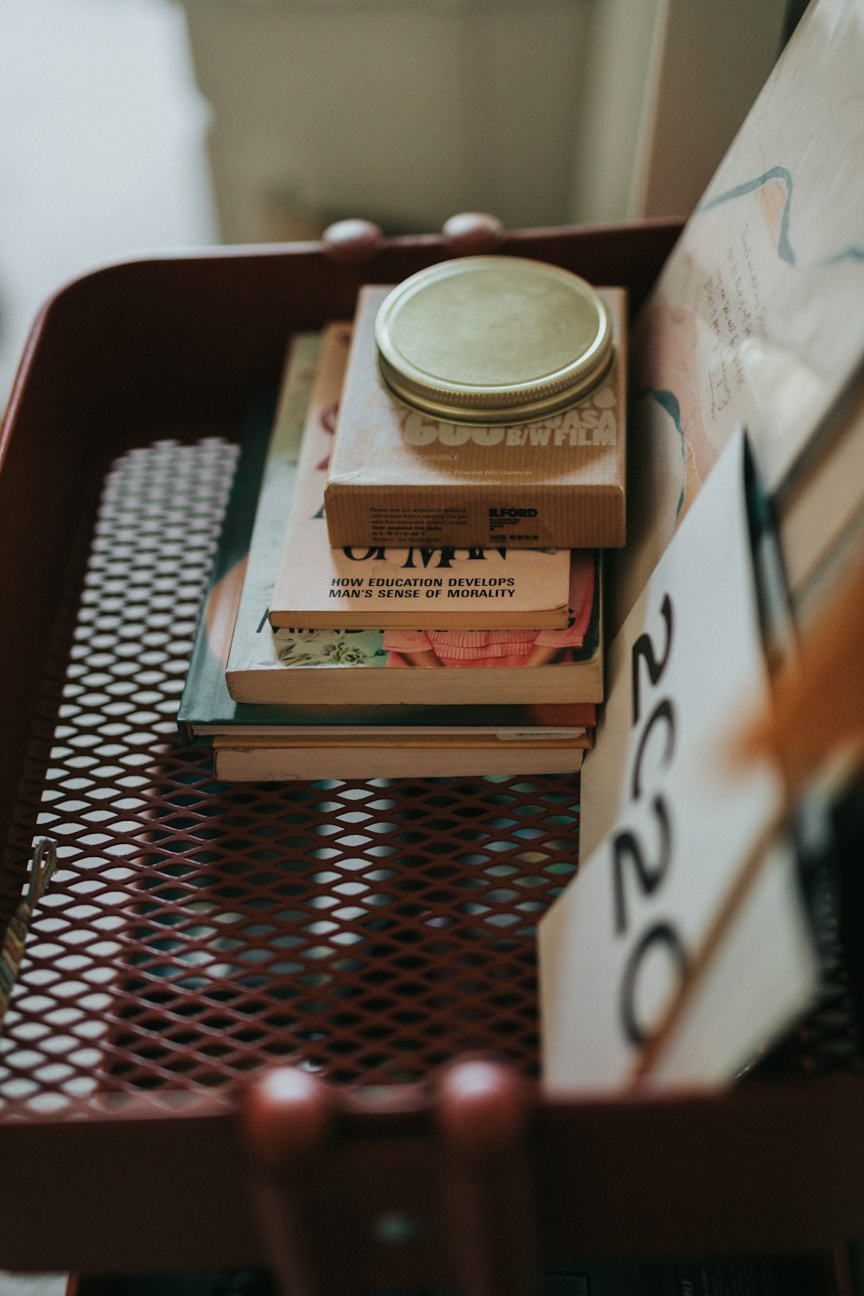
Operator: Edge to edge, how wide is the brown and white labeled box at x=477, y=464 in m? Number only.
Robot: 0.11
Operator: How long is the gold jar lid at x=492, y=339 in reality in m? Number only.
Robot: 0.09
Operator: Tell me how far it is between the stack of books at x=378, y=629 and the gold jar lid at x=492, y=339. Use m. Number only.
Robot: 0.12
